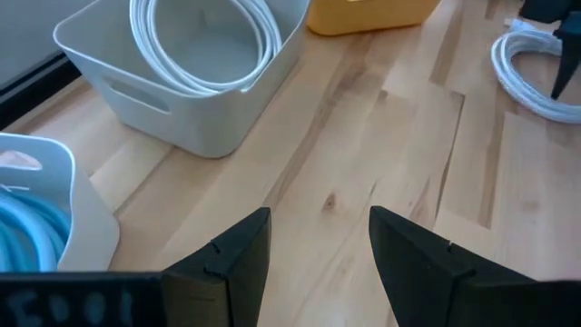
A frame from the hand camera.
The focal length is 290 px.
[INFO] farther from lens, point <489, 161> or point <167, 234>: point <489, 161>
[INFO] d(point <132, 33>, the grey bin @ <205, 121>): 13 cm
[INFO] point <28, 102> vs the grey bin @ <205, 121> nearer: the grey bin @ <205, 121>
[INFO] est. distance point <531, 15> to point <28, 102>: 50 cm
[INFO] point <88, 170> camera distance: 24 cm
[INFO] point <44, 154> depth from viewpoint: 17 cm
